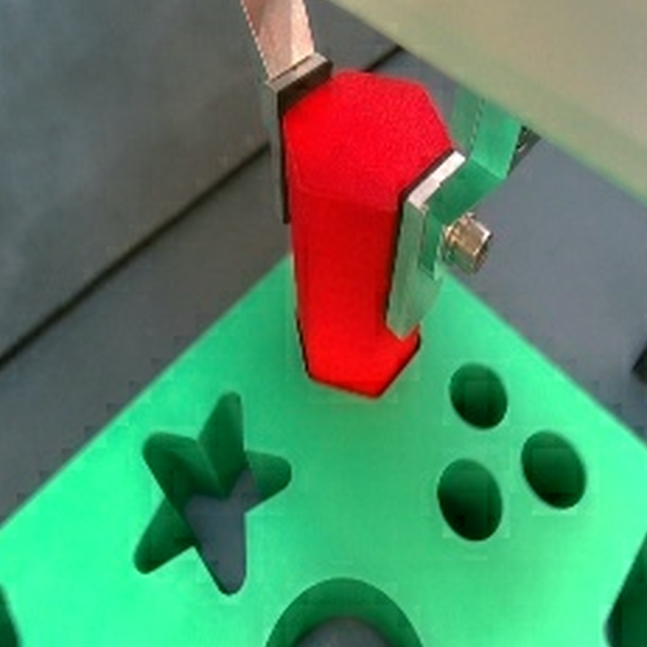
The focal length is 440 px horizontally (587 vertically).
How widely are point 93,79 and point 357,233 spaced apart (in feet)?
0.713

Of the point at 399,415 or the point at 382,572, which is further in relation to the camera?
the point at 399,415

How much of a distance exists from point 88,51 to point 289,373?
0.198 metres

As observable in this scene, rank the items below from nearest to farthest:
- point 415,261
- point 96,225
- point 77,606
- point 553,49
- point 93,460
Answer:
point 553,49, point 415,261, point 77,606, point 93,460, point 96,225

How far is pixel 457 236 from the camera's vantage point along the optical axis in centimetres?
10.6

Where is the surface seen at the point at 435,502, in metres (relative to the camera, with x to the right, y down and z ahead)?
(0.038, 0.046, 0.148)

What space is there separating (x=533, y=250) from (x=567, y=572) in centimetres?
16.6

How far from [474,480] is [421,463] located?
2.2 cm

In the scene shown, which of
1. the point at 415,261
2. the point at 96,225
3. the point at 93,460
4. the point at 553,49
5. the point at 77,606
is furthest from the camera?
the point at 96,225

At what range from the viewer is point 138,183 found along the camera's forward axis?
27.0 cm

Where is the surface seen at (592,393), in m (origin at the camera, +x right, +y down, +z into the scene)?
(0.136, 0.027, 0.220)

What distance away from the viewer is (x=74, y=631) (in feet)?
0.438

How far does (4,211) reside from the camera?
236 mm

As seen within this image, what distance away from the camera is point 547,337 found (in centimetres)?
23.6

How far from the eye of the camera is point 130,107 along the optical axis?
0.266 meters

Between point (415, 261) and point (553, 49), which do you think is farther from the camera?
point (415, 261)

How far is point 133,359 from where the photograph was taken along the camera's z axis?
24.0 centimetres

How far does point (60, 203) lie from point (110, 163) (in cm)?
3.3

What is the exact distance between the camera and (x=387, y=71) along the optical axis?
0.360 meters

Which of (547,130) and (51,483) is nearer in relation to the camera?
(547,130)

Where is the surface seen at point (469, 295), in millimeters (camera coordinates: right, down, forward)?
(62, -9, 188)

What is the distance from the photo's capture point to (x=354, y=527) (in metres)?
0.145

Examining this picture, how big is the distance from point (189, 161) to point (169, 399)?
155mm
